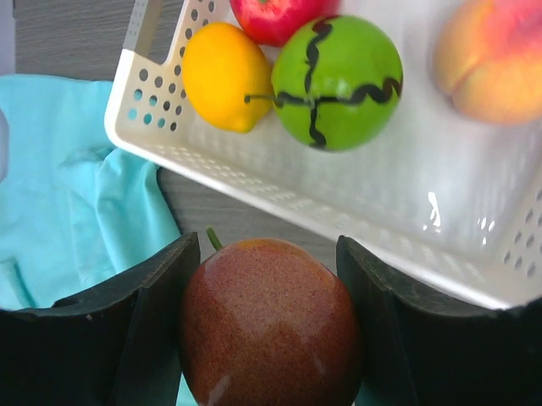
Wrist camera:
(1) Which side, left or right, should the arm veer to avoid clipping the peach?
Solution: Left.
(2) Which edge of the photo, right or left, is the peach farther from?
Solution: Left.
